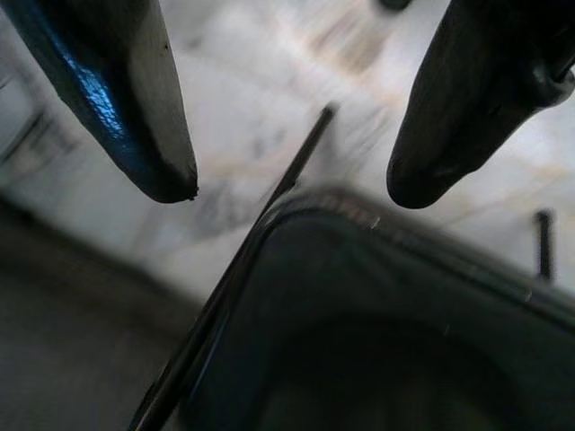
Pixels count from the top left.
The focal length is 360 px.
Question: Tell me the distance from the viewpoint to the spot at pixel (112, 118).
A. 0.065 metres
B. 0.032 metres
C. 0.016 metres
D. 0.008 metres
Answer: A

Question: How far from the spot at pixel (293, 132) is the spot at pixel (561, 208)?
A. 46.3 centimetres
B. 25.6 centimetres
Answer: A

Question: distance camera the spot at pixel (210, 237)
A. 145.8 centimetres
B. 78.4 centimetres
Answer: B

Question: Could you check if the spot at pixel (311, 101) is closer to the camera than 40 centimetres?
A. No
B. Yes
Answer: A

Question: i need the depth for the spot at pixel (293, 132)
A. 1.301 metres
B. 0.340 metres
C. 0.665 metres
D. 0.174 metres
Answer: C

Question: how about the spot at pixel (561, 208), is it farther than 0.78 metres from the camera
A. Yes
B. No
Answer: B

